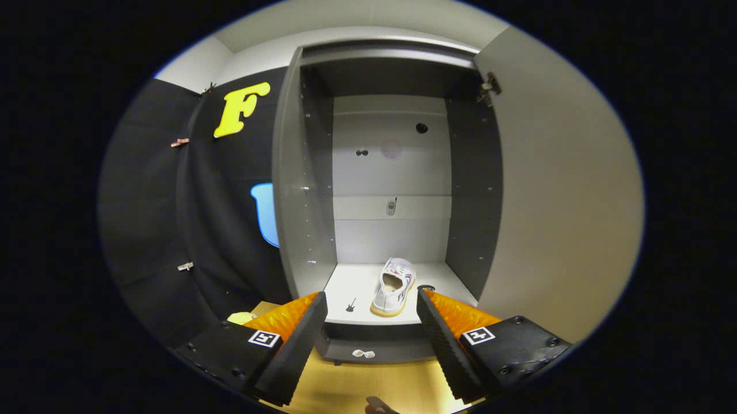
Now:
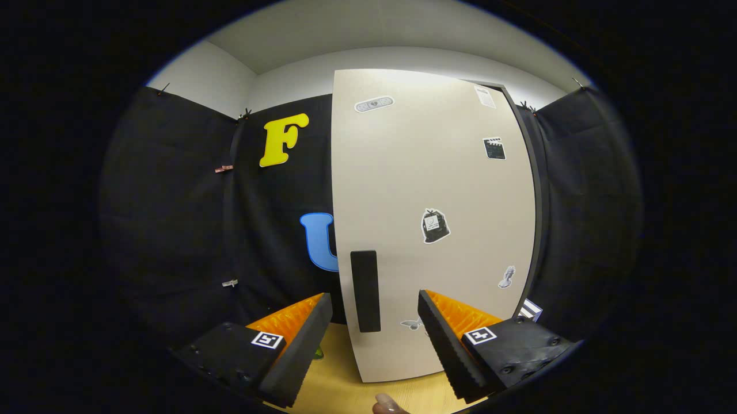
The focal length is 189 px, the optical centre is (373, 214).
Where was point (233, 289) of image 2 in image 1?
[189, 273]
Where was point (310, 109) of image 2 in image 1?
[274, 79]
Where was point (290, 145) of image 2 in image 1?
[247, 113]
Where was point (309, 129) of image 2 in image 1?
[269, 97]
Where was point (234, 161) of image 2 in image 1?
[190, 134]
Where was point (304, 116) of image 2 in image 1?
[265, 85]
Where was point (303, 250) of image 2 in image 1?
[255, 226]
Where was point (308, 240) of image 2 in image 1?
[259, 214]
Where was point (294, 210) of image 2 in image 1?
[244, 181]
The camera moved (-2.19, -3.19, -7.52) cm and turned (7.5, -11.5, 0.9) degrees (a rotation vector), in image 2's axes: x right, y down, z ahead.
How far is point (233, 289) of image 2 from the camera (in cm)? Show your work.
Match in image 1: (189, 273)
Lens distortion: too large to triangulate
Estimated depth ≈ 71.7 cm
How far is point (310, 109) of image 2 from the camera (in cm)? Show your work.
Match in image 1: (274, 79)
Lens distortion: too large to triangulate
Estimated depth ≈ 78.3 cm
